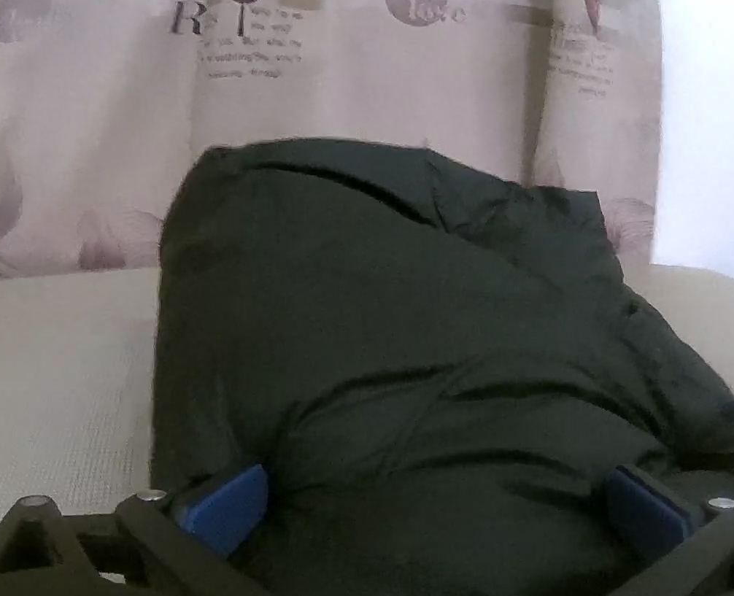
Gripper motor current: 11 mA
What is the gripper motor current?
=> The gripper motor current is 11 mA.
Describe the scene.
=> A dark green piece of fabric, wrinkled and folded, sits on a cream-coloured surface between two blue-tipped gripper fingers. Behind it hangs a pale pink curtain with printed lettering, and a bright white area is visible at the upper right.
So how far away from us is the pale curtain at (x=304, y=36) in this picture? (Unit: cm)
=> 57.0 cm
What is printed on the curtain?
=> Lettering and faded floral-like shapes
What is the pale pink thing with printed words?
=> It looks like a curtain hanging in the background.
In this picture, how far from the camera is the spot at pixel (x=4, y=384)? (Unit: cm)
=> 34.4 cm
